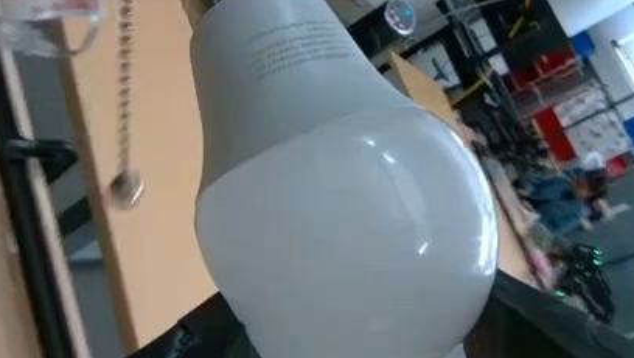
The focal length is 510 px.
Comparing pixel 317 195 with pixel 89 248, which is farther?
pixel 89 248

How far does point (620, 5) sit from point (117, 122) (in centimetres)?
550.5

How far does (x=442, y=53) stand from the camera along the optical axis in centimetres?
376.3

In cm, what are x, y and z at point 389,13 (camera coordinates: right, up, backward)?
(22.2, 50.7, -156.4)

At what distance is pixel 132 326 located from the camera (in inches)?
21.64

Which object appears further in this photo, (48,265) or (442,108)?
(442,108)

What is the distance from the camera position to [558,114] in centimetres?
464.9

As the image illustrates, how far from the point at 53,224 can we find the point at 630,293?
488.2 centimetres

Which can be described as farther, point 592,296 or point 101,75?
point 592,296

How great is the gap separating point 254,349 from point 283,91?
0.046 meters

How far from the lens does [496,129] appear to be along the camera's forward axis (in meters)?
3.169

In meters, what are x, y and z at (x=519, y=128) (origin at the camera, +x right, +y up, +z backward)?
(1.273, 0.315, -3.161)

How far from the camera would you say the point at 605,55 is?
4861 millimetres

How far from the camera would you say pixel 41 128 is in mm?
607

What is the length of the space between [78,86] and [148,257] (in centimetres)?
23.6

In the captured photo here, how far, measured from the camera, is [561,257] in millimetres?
3086

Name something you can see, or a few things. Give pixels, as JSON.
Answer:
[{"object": "thin pull chain", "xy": [128, 97]}]

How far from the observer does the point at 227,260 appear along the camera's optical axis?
85 millimetres
